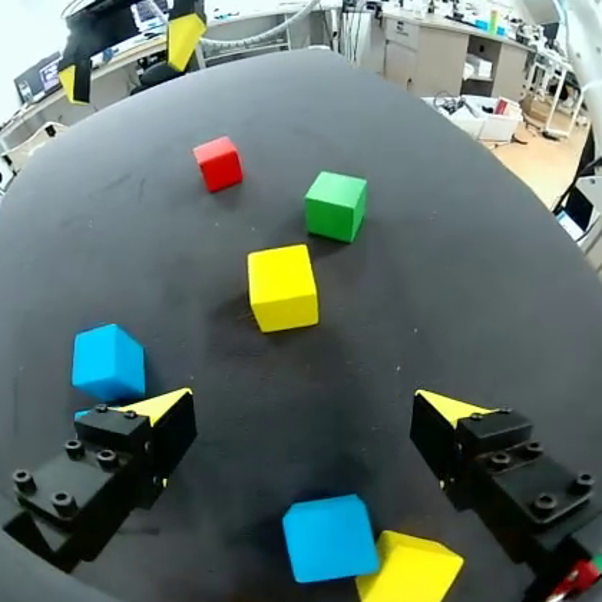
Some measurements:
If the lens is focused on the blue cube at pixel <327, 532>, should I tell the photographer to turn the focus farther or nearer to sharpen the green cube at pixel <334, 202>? Farther.
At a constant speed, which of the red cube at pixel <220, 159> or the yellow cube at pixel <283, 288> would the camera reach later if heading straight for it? The red cube.
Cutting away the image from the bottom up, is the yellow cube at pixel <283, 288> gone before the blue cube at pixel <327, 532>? No.
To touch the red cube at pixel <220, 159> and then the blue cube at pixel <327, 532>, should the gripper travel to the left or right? Right.
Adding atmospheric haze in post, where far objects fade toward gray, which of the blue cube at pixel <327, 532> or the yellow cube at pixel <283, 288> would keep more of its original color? The blue cube.
